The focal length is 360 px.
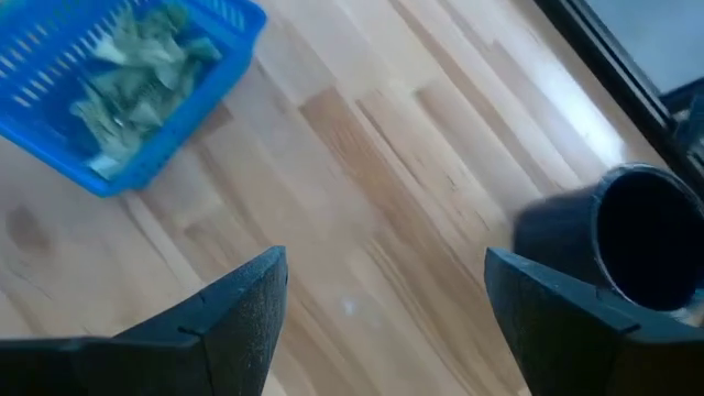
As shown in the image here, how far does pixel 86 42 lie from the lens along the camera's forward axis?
242 millimetres

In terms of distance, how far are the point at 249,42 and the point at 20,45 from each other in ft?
0.431

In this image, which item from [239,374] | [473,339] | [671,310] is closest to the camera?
[239,374]

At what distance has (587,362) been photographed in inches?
2.63

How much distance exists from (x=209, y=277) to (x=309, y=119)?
0.143 meters

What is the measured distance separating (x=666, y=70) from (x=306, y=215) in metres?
0.414

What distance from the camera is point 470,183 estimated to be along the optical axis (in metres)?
0.313

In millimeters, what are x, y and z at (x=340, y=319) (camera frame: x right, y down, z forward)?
(-14, 88, 265)

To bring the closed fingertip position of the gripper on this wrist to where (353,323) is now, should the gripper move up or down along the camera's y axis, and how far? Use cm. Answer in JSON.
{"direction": "down", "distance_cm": 7.4}

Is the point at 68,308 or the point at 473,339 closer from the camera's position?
the point at 68,308

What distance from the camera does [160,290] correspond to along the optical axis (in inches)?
9.58

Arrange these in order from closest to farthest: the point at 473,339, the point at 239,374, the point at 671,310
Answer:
the point at 239,374 < the point at 671,310 < the point at 473,339

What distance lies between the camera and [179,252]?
251 mm

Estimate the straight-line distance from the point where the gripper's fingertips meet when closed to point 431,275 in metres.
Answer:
0.189

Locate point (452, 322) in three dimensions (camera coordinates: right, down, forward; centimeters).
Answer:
(7.4, 9.7, 28.3)

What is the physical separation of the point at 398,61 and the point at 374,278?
0.194 metres

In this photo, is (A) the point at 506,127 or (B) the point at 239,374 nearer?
(B) the point at 239,374

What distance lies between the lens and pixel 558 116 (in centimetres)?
34.9

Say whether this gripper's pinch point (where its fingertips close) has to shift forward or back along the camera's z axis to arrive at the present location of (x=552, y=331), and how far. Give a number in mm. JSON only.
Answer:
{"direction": "back", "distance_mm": 33}

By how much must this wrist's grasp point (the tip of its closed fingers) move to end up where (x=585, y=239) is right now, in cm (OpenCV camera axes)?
(13.4, 0.7, 11.9)

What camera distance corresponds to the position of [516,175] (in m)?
0.325

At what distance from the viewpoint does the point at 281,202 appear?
27.4 centimetres

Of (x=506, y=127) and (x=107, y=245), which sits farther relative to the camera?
(x=506, y=127)

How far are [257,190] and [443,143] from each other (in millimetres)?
163

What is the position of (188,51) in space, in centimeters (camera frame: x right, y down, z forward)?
(-12.2, -10.6, 25.3)

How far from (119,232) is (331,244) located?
14.8 centimetres

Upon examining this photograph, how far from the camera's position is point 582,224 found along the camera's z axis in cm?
23.3
